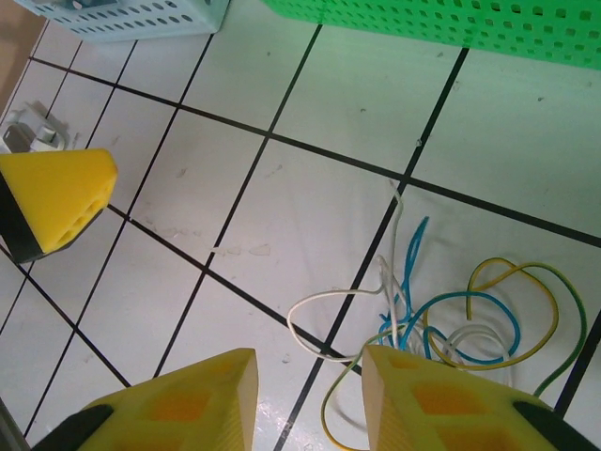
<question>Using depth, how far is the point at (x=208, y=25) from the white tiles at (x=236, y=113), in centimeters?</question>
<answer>8 centimetres</answer>
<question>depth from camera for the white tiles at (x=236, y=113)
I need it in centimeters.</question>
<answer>27 centimetres</answer>
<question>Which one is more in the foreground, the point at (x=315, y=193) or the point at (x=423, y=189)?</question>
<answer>The point at (x=423, y=189)</answer>
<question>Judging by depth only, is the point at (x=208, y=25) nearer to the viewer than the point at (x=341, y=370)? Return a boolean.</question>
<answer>False</answer>
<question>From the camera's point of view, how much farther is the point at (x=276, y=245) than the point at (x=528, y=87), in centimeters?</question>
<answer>5 centimetres</answer>
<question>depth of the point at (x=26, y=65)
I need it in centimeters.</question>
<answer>46 centimetres</answer>
